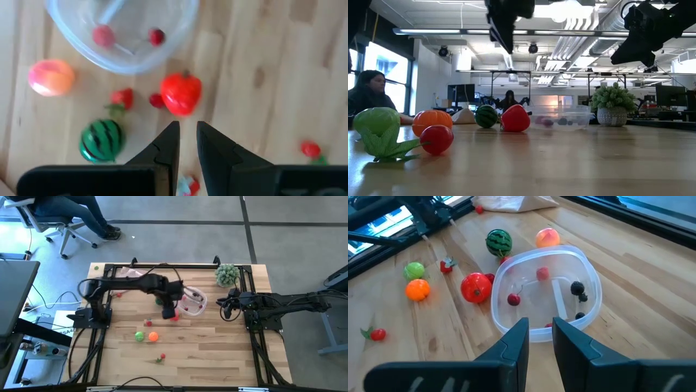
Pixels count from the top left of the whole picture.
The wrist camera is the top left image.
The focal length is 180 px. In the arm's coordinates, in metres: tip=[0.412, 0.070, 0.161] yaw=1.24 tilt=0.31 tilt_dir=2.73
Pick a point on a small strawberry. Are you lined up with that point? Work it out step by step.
Small strawberry: at (122, 98)
Going straight down, the gripper lands at: (180, 109)
Error right in the image ≈ -0.082 m
Error up in the image ≈ 0.015 m
Image right, in the arm's axes = (cos(yaw), sin(yaw)) = (cos(1.24), sin(1.24)) = (0.325, 0.946)
Image up, in the arm's axes = (-sin(yaw), cos(yaw)) = (-0.946, 0.325)
Move = error right · image right + error up · image up = -0.082 · (0.325, 0.946) + 0.015 · (-0.946, 0.325) = (-0.041, -0.073) m
Target = tip + move = (0.412, 0.070) + (-0.041, -0.073) = (0.371, -0.003) m
Length of the move = √((-0.041)² + (-0.073)²) = 0.084 m
Lined up (within 0.02 m)? 0.084 ≥ 0.02, so no
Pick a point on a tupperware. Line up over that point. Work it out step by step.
Tupperware: at (179, 32)
Going straight down, the gripper lands at: (180, 109)
Error right in the image ≈ 0.000 m
Error up in the image ≈ 0.114 m
Image right, in the arm's axes = (cos(yaw), sin(yaw)) = (cos(1.24), sin(1.24)) = (0.325, 0.946)
Image up, in the arm's axes = (-sin(yaw), cos(yaw)) = (-0.946, 0.325)
Move = error right · image right + error up · image up = 0.000 · (0.325, 0.946) + 0.114 · (-0.946, 0.325) = (-0.108, 0.037) m
Target = tip + move = (0.412, 0.070) + (-0.108, 0.037) = (0.304, 0.107) m
Length of the move = √((-0.108)² + 0.037²) = 0.114 m
Lined up already (within 0.02 m)? 0.114 ≥ 0.02, so no
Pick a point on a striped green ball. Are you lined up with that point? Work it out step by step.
Striped green ball: at (101, 140)
Going straight down, the gripper lands at: (180, 109)
Error right in the image ≈ -0.101 m
Error up in the image ≈ -0.037 m
Image right, in the arm's axes = (cos(yaw), sin(yaw)) = (cos(1.24), sin(1.24)) = (0.325, 0.946)
Image up, in the arm's axes = (-sin(yaw), cos(yaw)) = (-0.946, 0.325)
Move = error right · image right + error up · image up = -0.101 · (0.325, 0.946) + (-0.037) · (-0.946, 0.325) = (0.002, -0.108) m
Target = tip + move = (0.412, 0.070) + (0.002, -0.108) = (0.414, -0.038) m
Length of the move = √(0.002² + (-0.108)²) = 0.108 m
Lined up (within 0.02 m)? 0.108 ≥ 0.02, so no
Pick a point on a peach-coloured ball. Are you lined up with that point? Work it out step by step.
Peach-coloured ball: at (51, 77)
Going straight down, the gripper lands at: (180, 109)
Error right in the image ≈ -0.171 m
Error up in the image ≈ 0.044 m
Image right, in the arm's axes = (cos(yaw), sin(yaw)) = (cos(1.24), sin(1.24)) = (0.325, 0.946)
Image up, in the arm's axes = (-sin(yaw), cos(yaw)) = (-0.946, 0.325)
Move = error right · image right + error up · image up = -0.171 · (0.325, 0.946) + 0.044 · (-0.946, 0.325) = (-0.097, -0.147) m
Target = tip + move = (0.412, 0.070) + (-0.097, -0.147) = (0.315, -0.077) m
Length of the move = √((-0.097)² + (-0.147)²) = 0.176 m
Lined up (within 0.02 m)? 0.176 ≥ 0.02, so no
